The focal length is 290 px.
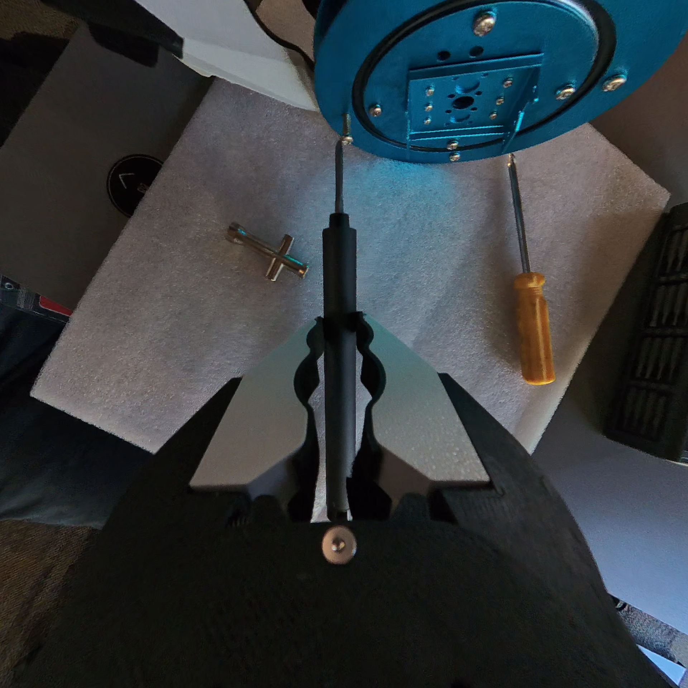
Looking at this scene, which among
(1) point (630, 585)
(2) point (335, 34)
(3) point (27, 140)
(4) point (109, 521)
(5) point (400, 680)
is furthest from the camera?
(1) point (630, 585)

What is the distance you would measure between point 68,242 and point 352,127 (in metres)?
0.158

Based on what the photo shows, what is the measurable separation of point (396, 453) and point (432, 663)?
0.035m

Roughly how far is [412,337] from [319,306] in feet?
0.201

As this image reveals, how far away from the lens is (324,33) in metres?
0.096

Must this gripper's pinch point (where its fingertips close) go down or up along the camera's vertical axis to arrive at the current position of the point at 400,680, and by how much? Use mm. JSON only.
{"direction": "down", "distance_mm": 57}

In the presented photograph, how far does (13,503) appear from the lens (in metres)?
0.271

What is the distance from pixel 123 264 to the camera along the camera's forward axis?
0.504ft

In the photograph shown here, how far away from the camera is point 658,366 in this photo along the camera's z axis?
18.9 centimetres

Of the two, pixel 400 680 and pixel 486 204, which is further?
pixel 486 204

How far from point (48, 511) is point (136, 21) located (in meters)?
0.397

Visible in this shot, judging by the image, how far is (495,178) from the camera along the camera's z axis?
183 mm

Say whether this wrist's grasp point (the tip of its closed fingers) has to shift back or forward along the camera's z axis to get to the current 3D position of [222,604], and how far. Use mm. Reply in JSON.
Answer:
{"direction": "back", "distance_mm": 110}

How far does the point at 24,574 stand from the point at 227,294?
1228 millimetres

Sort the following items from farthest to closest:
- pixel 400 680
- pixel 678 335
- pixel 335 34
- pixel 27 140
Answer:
pixel 678 335
pixel 27 140
pixel 335 34
pixel 400 680

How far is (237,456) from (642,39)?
0.171m

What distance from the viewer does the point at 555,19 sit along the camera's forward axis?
83 mm

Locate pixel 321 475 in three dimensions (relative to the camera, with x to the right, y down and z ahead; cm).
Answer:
(-1.4, 8.0, 17.5)

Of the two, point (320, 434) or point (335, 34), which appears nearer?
point (335, 34)

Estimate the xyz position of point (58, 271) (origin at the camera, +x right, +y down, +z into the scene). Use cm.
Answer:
(-15.0, -3.8, 15.2)

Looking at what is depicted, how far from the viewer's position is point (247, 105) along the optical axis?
0.159 m

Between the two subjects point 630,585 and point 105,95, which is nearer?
point 105,95

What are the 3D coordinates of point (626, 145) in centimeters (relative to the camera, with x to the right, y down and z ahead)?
(19.4, -13.7, 19.8)

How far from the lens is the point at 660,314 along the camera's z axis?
194 mm

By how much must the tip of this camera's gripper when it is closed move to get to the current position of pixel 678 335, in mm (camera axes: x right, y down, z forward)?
(213, 8, 29)

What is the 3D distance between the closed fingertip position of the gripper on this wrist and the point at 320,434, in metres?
0.072

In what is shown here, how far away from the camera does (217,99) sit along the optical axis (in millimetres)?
156
